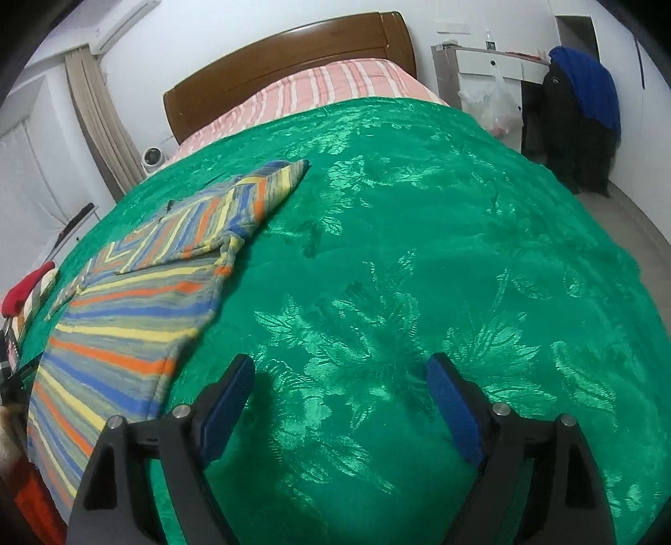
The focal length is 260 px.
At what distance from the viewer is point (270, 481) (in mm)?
82

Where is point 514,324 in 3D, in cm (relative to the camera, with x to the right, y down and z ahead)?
(8.2, 1.7, 9.8)

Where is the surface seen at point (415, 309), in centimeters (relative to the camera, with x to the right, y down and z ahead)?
(3.8, 1.1, 12.2)

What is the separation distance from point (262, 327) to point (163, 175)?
1002 millimetres

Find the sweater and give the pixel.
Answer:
[138, 310]

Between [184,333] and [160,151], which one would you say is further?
[160,151]

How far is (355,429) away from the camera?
9.2 centimetres

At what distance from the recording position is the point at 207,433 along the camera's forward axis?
0.202 feet

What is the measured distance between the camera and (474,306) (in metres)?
0.112

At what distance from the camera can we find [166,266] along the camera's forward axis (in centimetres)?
22.5

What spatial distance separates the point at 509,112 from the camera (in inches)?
35.81

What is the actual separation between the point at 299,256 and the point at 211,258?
0.085 meters

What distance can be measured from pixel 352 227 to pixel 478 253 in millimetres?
89

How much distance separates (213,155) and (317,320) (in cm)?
77.4

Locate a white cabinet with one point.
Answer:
(507,68)

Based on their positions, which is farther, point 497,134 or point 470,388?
point 497,134

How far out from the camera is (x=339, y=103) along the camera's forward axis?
0.715 meters

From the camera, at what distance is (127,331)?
16.4cm

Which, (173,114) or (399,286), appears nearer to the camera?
(399,286)
